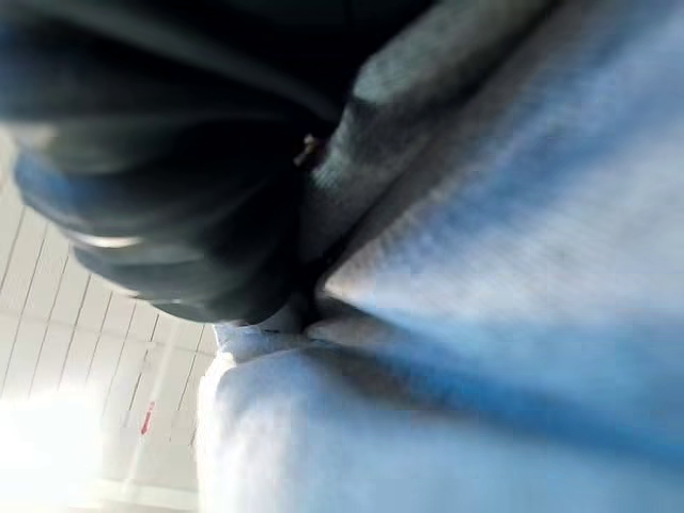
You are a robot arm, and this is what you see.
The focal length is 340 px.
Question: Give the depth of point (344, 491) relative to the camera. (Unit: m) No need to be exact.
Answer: 0.06 metres

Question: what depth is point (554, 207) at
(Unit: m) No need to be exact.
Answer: 0.05 metres

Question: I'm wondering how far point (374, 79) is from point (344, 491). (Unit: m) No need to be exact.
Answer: 0.07 metres

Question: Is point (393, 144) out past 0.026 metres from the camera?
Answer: yes

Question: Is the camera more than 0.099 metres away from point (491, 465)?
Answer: no

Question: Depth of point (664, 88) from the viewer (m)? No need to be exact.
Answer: 0.06 metres

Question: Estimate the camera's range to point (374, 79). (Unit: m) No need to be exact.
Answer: 0.06 metres

